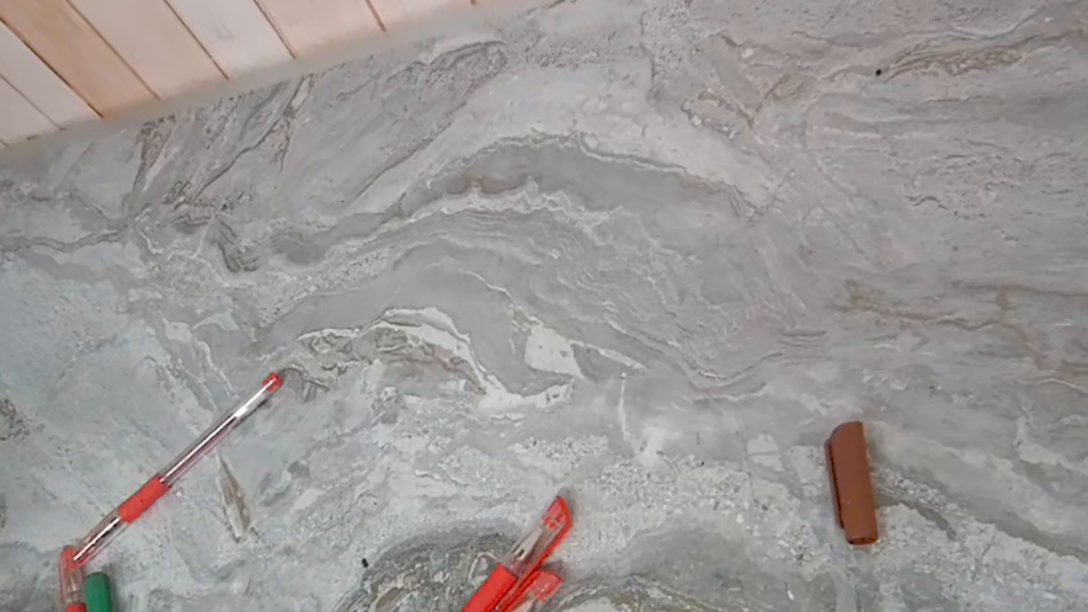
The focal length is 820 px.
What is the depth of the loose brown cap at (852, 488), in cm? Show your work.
Actual size ≈ 4.3 cm
Edges: (843, 424), (861, 546)
Size in the image = √((861 − 843)² + (546 − 424)²) = 123 px
Depth = focal length × actual size / size in the image = 820 × 4.3 / 123 = 28.7 cm
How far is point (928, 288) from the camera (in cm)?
32.6
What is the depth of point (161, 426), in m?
0.482
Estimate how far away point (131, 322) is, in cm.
53.2
